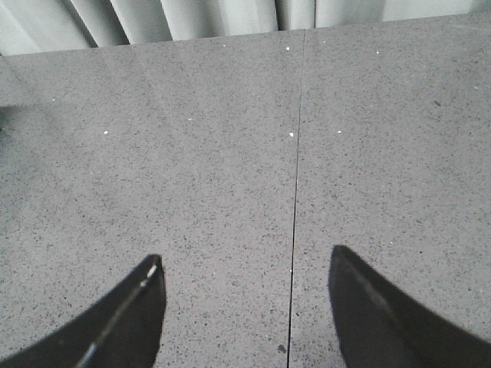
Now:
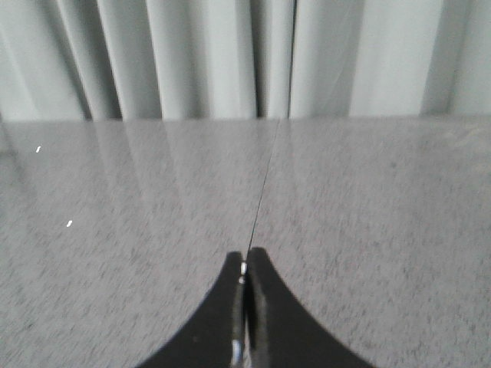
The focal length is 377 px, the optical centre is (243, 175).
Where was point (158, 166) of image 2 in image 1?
[184, 120]
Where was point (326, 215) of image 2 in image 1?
[366, 184]
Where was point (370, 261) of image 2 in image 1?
[413, 245]
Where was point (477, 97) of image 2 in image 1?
out of view
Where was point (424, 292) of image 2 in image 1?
[464, 283]
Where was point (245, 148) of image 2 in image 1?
[272, 84]
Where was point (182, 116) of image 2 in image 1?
[193, 33]
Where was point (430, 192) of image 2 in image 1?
[477, 145]
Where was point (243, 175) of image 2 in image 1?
[275, 128]
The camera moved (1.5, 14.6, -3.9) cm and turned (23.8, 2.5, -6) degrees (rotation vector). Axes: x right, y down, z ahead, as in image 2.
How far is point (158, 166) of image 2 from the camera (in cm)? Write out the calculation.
Same point in image 1: (184, 120)
Lens distortion: small
Without the rotation = (184, 120) rotated by (-23.8, -2.5, 6) degrees = (163, 272)
Parallax in y = 272 - 166 = 106 px
Pixels from centre = 272 - 175 = 97 px
Depth = (focal length * move down - pixels from centre * move ahead) / parallax = (377 * 14.6 - 97 * (-3.9)) / 106 = (5504.2 - (-378.3)) / 106 = 5882.5 / 106 = 55.5 cm
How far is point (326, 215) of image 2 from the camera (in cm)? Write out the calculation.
Same point in image 1: (366, 184)
Lens distortion: small
Without the rotation = (366, 184) rotated by (-23.8, -2.5, 6) degrees = (350, 365)
Parallax in y = 365 - 215 = 150 px
Pixels from centre = 365 - 175 = 190 px
Depth = (focal length * move down - pixels from centre * move ahead) / parallax = (377 * 14.6 - 190 * (-3.9)) / 150 = (5504.2 - (-741)) / 150 = 6245.2 / 150 = 41.6 cm
